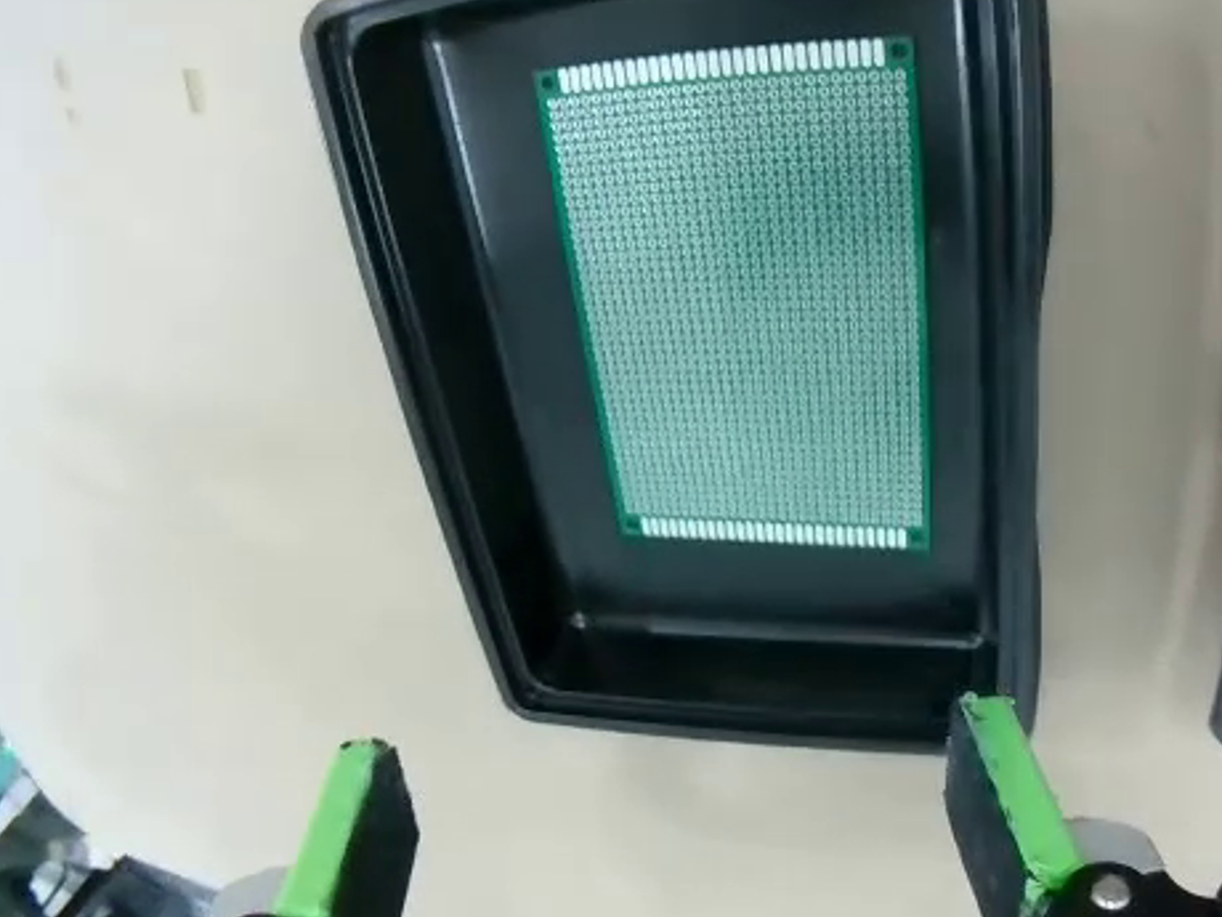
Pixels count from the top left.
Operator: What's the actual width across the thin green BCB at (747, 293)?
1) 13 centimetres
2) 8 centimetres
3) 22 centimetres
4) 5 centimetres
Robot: 2
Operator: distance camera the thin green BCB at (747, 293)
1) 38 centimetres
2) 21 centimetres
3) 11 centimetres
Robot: 2
